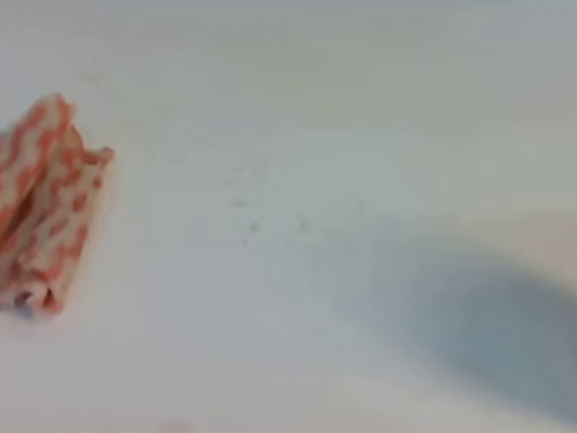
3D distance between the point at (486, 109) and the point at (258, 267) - 177 mm
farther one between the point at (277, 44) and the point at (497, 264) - The point at (277, 44)
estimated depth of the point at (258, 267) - 376 mm
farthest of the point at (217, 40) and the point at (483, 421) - The point at (217, 40)
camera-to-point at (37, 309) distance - 345 mm
